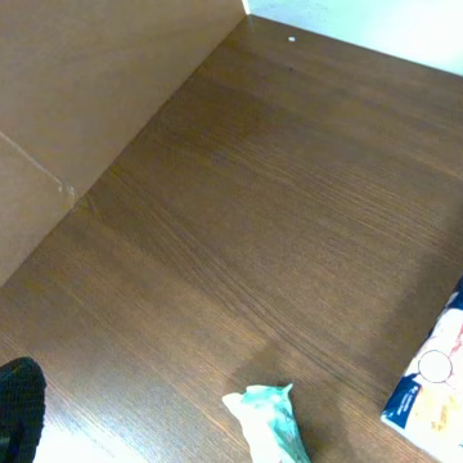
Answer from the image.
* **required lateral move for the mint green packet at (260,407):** Left.
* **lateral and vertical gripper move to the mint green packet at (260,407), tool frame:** Left: 2 cm, down: 24 cm.
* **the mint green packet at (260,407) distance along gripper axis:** 20 cm.
